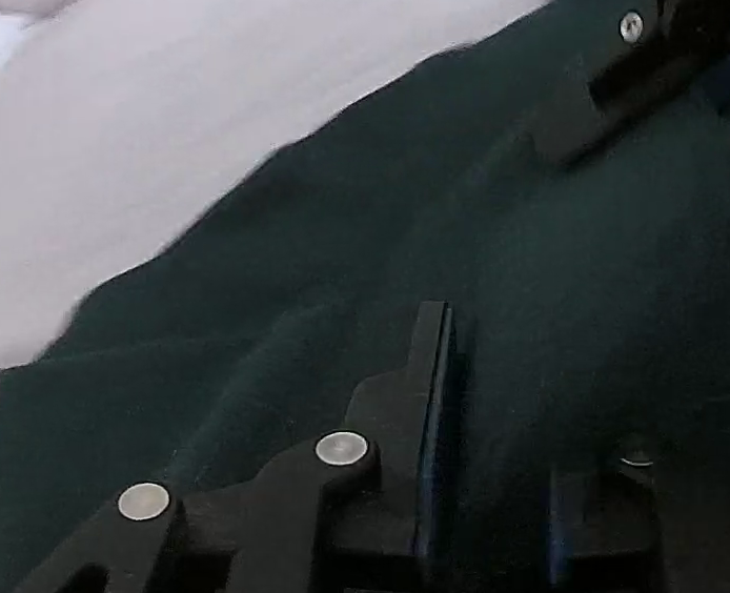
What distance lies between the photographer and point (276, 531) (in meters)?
0.072

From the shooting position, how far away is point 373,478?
8.3cm

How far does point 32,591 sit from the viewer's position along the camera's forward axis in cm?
6.5

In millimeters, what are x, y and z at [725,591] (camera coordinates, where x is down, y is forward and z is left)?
(33, 56, -35)

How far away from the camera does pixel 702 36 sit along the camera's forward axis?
0.299 ft

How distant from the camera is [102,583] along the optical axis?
0.070m

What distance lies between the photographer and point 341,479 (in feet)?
0.265

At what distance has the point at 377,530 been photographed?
0.253 feet

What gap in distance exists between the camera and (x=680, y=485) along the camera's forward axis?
7.3cm

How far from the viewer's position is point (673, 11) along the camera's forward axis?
8.7 centimetres
